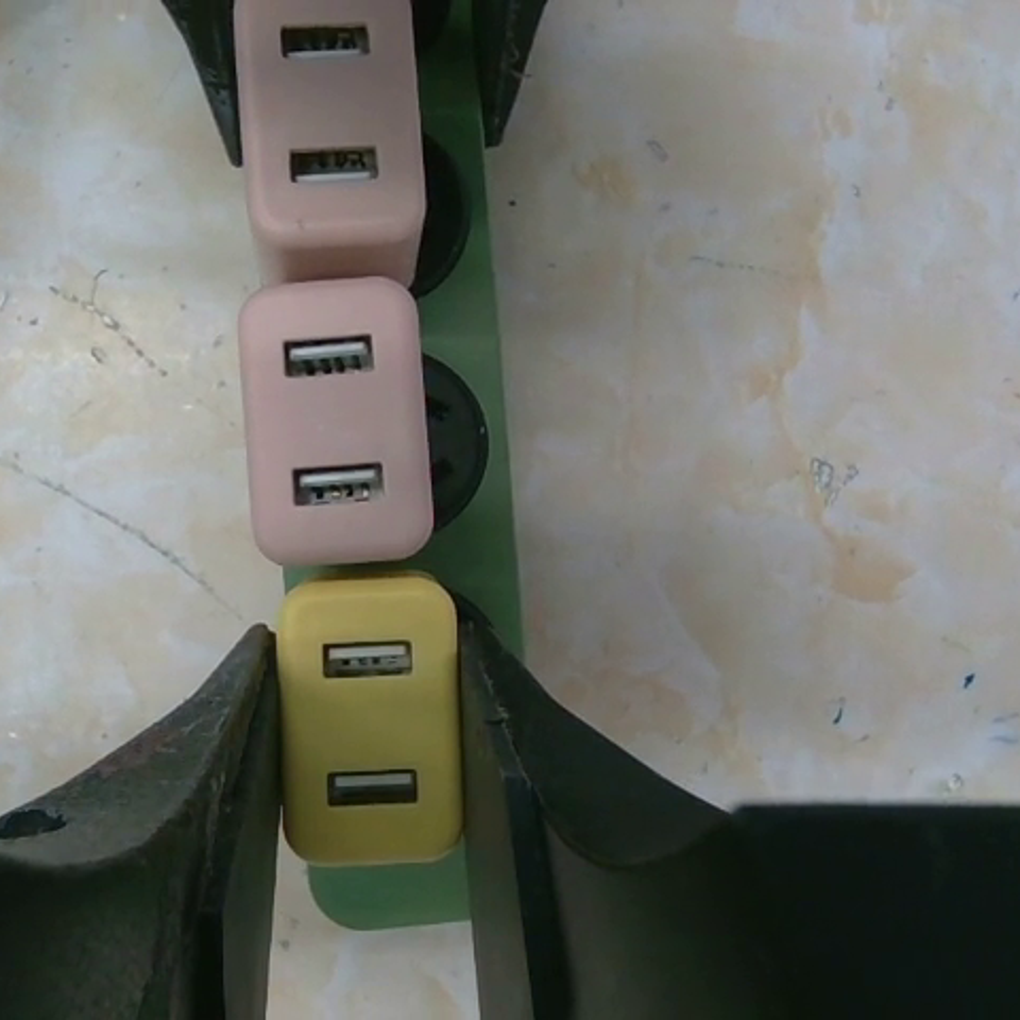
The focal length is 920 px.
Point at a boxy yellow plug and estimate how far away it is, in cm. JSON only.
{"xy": [364, 642], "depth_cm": 12.8}
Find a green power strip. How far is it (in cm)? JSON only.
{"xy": [402, 893], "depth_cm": 17.4}
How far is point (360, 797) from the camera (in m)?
0.13
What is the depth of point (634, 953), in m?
0.05
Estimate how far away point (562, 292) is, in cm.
21.4
